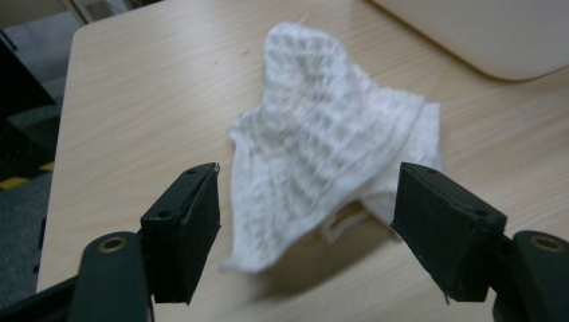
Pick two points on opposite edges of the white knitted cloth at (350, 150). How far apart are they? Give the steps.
True size ≈ 13.2 cm
Opposite edges: (237, 146), (438, 154)
Size in pixels = √((438 − 237)² + (154 − 146)²) = 201 px
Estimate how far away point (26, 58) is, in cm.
178.7
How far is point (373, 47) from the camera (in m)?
0.28
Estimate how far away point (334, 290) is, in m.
0.15
